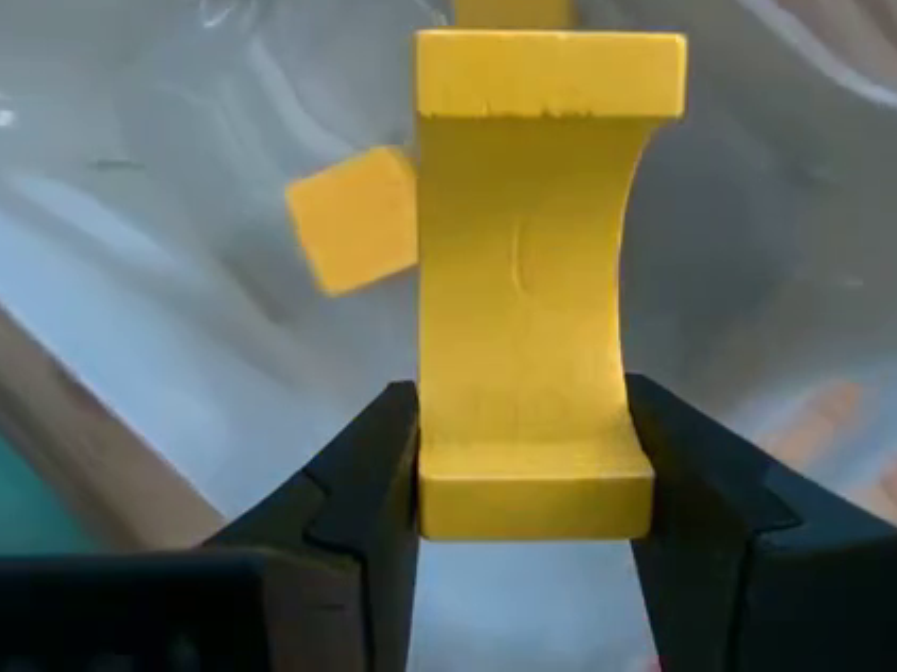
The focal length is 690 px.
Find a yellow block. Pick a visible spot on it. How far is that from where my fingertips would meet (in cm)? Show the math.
Where the fingertips would meet: pixel (515, 410), depth: about 10.9 cm
Yellow block: pixel (534, 290), depth: about 9.7 cm
Forward = object depth - fingertip depth = 9.7 - 10.9 = -1.2 cm
Right of the fingertips: about 0.2 cm
Down from the fingertips: about -1.9 cm
Straight-line distance = sqrt(forward^2 + right^2 + down^2) = sqrt((-1.2)^2 + 0.2^2 + (-1.9)^2) = 2.3 cm
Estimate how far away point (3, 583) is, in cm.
3.6
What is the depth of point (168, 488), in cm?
22.3
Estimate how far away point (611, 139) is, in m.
0.083
